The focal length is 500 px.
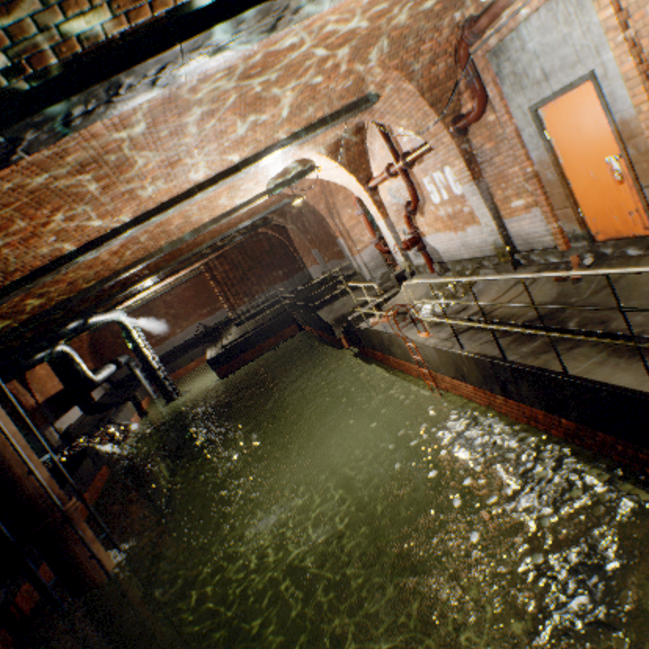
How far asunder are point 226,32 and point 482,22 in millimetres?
5116

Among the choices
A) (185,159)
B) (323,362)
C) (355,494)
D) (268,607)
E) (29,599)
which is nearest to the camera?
(185,159)

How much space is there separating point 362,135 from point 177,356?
1045 inches

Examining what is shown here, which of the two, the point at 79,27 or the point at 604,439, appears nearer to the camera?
the point at 79,27

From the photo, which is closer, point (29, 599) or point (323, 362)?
point (29, 599)

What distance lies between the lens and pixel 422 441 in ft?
48.5

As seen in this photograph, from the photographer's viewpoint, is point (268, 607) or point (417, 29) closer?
point (417, 29)

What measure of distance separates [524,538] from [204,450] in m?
21.2

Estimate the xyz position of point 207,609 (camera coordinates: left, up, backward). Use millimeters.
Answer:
(3426, -8364, -14493)

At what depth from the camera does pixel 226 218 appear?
1313 cm

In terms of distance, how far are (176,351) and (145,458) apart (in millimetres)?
13948

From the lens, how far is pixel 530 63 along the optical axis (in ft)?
22.4

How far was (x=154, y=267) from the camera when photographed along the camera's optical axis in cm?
1716

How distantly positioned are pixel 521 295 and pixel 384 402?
976cm

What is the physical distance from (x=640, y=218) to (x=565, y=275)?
101 inches

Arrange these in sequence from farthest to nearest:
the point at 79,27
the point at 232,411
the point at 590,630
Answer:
the point at 232,411
the point at 590,630
the point at 79,27

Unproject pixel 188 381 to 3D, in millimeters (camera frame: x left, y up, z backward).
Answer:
(9553, -4075, -35219)

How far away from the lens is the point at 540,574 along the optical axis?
364 inches

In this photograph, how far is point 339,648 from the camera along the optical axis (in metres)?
11.1

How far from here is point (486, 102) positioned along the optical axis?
8.07 metres

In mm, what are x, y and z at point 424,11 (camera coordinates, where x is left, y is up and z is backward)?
(-1367, 4285, -7010)

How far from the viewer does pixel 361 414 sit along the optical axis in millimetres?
20788

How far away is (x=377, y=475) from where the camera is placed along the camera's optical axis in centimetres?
1643
